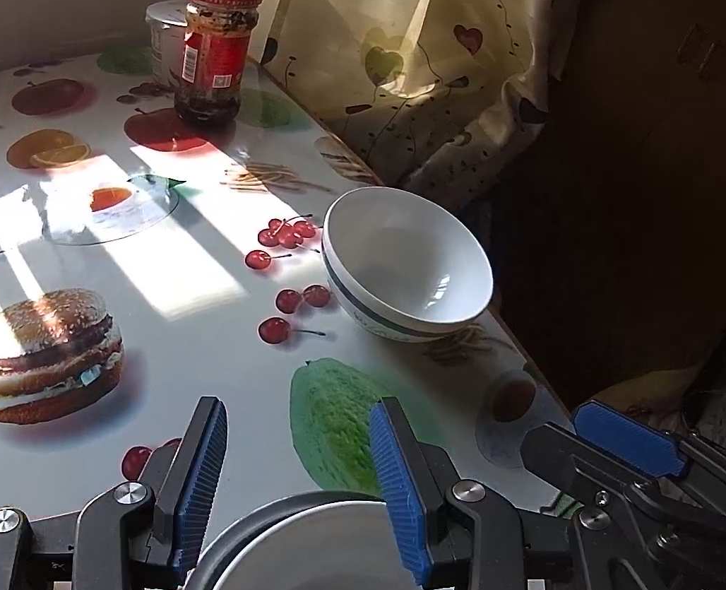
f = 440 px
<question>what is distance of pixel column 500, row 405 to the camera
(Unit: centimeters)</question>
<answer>About 29.1cm.</answer>
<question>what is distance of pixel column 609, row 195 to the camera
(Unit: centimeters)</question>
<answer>About 81.2cm.</answer>
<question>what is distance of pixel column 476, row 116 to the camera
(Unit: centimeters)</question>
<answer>About 58.7cm.</answer>
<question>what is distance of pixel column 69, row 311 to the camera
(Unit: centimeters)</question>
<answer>About 21.5cm.</answer>
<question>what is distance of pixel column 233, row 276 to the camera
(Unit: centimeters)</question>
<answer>About 27.7cm.</answer>
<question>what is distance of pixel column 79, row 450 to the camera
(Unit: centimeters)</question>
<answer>About 17.3cm.</answer>
